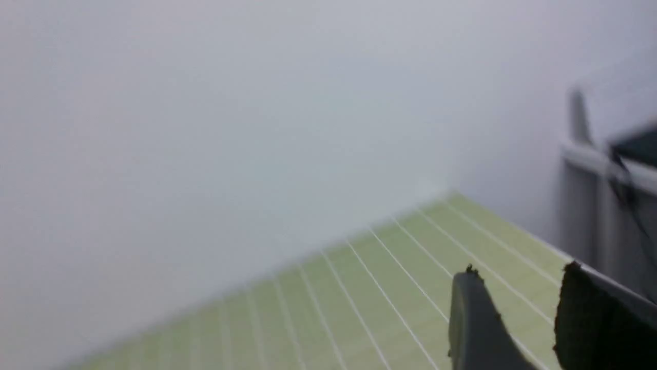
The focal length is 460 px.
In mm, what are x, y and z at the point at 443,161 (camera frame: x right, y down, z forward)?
(167, -51, 737)

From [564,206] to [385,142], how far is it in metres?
0.398

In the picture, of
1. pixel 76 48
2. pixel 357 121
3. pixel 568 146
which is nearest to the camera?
pixel 76 48

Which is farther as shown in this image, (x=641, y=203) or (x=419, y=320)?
(x=641, y=203)

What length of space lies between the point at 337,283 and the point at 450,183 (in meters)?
0.257

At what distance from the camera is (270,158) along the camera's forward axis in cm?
64.1

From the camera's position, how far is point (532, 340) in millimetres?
486

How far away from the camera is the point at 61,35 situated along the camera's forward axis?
0.512 meters

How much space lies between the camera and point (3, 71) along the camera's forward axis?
0.507 m

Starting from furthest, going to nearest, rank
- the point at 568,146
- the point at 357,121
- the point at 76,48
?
the point at 568,146 > the point at 357,121 > the point at 76,48

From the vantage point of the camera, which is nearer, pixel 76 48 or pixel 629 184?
pixel 76 48

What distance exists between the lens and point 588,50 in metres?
0.738

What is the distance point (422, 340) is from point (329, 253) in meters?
0.235

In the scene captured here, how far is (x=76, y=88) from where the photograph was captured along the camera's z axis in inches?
21.04

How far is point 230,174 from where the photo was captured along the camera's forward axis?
631 mm

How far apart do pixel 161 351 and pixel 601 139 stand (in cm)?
75.4

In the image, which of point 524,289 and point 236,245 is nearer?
point 524,289

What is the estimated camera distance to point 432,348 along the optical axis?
501mm

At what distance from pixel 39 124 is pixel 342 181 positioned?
38.7 centimetres

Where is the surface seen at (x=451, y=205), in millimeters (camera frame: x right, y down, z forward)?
(179, 19, 736)

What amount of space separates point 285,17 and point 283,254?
33.8 cm

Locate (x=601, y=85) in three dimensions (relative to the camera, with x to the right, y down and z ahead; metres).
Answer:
(0.432, -0.178, 0.767)

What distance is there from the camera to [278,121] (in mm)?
625
